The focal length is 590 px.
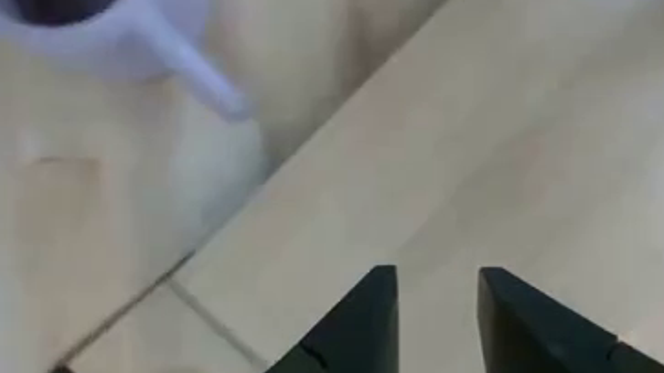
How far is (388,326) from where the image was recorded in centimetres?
8.1

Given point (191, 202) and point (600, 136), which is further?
point (191, 202)

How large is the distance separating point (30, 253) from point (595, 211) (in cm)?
31.0

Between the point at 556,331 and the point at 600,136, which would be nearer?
the point at 556,331

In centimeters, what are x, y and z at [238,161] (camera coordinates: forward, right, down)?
(34.5, -5.2, -1.4)

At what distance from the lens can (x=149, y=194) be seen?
1.131ft

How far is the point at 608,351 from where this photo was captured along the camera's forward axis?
0.230 feet

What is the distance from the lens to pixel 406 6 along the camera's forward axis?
34.2 centimetres

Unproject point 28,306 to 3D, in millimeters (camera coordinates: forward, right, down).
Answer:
(346, -166, 66)

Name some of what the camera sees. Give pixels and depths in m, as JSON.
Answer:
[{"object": "light wooden board", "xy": [547, 138], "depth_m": 0.306}]

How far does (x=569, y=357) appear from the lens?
70 millimetres

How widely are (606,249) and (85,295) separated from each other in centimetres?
29.0

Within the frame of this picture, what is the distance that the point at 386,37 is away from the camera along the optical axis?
34.3 cm

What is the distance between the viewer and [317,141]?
302 millimetres

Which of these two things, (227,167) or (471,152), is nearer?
(471,152)

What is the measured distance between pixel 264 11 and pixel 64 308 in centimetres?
19.9

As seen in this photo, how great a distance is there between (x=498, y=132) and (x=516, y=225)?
0.050 metres

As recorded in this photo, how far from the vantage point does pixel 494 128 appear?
30.5 centimetres
